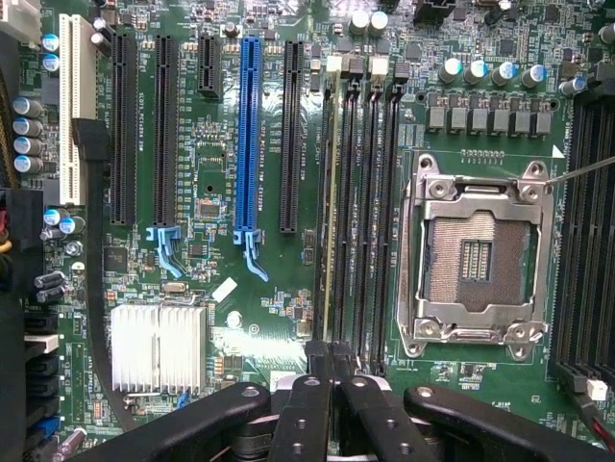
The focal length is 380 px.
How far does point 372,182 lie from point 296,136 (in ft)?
0.144

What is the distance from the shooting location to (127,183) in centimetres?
18.4

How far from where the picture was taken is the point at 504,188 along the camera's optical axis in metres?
0.188

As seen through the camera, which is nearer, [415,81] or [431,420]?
[431,420]

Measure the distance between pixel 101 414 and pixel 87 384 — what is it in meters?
0.017

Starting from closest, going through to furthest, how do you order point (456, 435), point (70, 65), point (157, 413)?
point (456, 435)
point (70, 65)
point (157, 413)

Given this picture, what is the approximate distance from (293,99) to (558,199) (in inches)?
5.65

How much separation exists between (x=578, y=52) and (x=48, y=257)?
0.941 ft

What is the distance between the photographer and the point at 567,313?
0.193m

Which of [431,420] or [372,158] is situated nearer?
[431,420]

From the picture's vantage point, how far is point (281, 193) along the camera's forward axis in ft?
0.614

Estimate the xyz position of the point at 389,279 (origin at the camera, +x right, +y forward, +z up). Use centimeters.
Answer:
(4.2, 19.2, -2.2)

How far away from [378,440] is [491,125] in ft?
0.533

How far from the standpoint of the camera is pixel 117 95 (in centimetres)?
17.8

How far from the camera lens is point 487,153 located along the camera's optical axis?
18.9 centimetres

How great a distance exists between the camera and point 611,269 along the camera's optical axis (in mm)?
191

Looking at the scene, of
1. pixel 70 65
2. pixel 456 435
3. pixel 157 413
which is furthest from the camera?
pixel 157 413

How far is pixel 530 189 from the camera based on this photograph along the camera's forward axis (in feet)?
0.601

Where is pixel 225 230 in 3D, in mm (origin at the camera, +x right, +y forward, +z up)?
(-41, 191, 3)

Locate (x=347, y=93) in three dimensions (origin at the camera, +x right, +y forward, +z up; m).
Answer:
(0.020, 0.182, 0.068)

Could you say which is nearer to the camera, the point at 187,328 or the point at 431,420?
the point at 431,420

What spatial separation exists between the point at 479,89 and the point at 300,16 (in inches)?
3.78

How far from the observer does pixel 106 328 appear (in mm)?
194
